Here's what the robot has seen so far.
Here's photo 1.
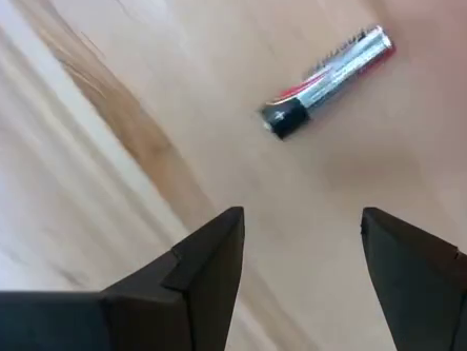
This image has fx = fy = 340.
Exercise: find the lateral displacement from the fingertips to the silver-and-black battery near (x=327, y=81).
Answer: 0.4 inches right to line up with the silver-and-black battery near (x=327, y=81).
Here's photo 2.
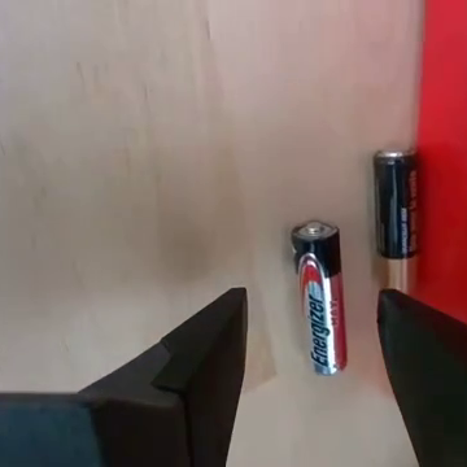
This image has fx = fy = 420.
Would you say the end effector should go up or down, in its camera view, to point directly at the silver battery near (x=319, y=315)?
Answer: Down, toward the silver battery near (x=319, y=315).
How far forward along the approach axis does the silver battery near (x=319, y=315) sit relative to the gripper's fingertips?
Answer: It's 0.9 inches.
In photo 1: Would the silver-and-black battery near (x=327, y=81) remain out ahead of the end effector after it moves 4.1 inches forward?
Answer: No.
